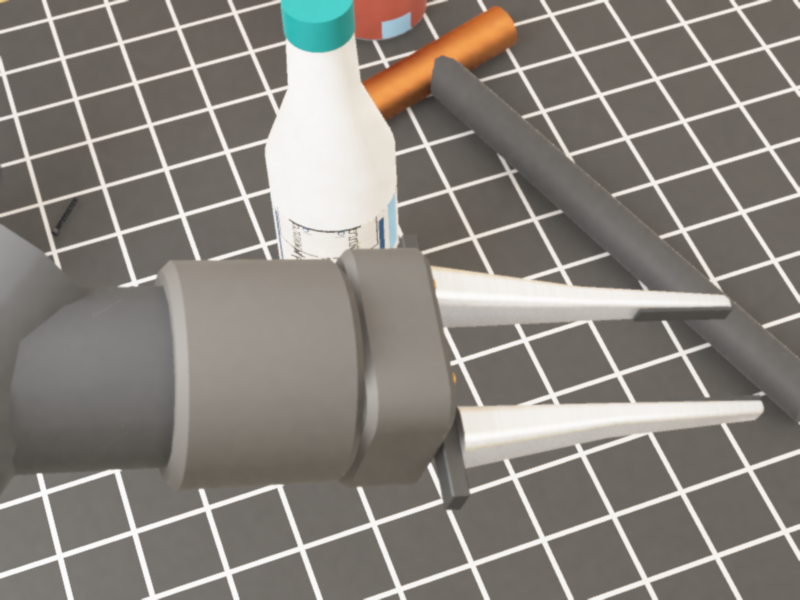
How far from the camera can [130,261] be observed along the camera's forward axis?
821 millimetres

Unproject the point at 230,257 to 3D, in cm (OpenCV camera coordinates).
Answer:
(-9.4, -2.4, 82.1)

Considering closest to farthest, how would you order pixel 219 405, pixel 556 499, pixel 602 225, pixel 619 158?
pixel 219 405 < pixel 556 499 < pixel 602 225 < pixel 619 158

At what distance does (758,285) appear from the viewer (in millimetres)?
802

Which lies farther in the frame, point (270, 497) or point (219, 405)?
point (270, 497)

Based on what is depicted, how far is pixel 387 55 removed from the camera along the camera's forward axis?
2.986ft

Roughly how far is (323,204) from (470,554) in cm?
18.5

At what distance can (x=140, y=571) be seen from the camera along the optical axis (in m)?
0.710

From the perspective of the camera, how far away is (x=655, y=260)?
0.783m

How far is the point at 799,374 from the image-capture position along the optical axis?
0.737m

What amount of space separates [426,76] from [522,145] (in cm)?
7.8

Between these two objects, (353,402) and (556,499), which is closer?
(353,402)

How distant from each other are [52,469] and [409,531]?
0.307 metres

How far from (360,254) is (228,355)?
0.060m

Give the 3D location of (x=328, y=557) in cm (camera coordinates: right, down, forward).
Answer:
(-3.4, 12.4, 71.2)

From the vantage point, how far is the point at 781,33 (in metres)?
0.914

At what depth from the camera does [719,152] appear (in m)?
0.858
